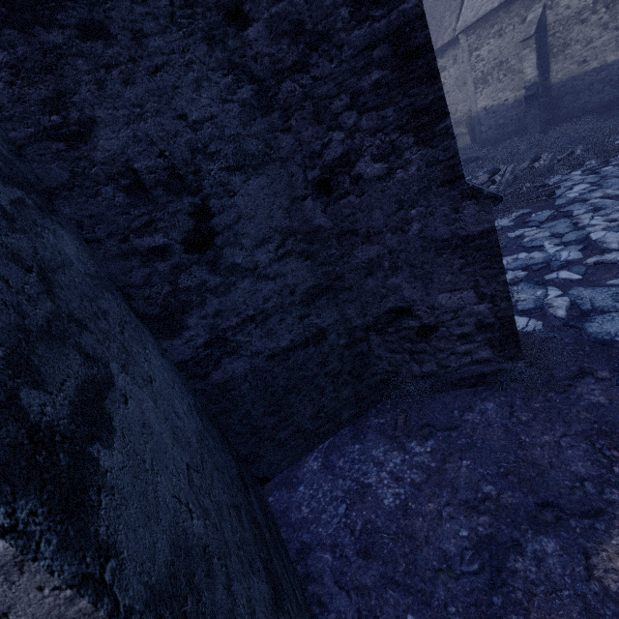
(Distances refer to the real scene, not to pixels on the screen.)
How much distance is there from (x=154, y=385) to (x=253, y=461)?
2.06 m

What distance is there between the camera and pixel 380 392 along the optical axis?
13.7ft

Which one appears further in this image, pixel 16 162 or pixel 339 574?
pixel 339 574

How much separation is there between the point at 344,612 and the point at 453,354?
2.64m

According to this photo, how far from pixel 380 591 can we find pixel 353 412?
1.85 metres

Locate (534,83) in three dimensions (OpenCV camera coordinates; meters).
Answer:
(11.73, -11.78, 16.14)

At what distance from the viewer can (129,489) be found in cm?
111

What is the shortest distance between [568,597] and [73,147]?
4745mm

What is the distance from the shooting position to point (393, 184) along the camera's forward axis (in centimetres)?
296

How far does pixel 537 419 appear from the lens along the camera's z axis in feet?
10.4

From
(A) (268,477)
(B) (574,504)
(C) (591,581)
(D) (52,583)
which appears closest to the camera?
(D) (52,583)

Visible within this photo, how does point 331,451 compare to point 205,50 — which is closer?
point 205,50

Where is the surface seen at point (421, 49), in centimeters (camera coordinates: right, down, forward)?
(89, -207, 247)

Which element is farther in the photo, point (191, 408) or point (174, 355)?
point (174, 355)

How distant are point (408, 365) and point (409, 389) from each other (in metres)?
0.30

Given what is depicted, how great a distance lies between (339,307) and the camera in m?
3.65

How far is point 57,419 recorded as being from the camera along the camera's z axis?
970 mm

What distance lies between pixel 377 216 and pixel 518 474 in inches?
107

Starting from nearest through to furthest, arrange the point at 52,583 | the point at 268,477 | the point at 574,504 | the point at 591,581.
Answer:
the point at 52,583 < the point at 591,581 < the point at 574,504 < the point at 268,477

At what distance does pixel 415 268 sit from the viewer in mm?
3279

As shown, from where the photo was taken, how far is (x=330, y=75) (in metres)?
2.68

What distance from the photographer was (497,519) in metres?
2.56

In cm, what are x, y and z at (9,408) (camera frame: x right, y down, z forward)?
(-79, 26, 82)
